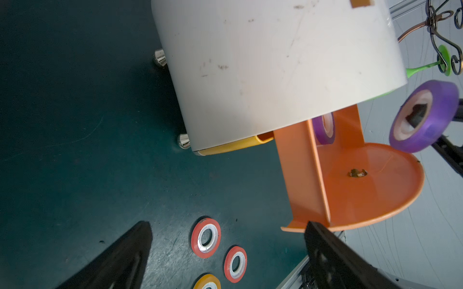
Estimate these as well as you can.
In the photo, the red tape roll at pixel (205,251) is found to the left of the gripper.
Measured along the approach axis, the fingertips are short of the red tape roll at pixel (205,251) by 9.3cm.
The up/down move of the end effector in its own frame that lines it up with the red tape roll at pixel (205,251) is 17.6cm down.
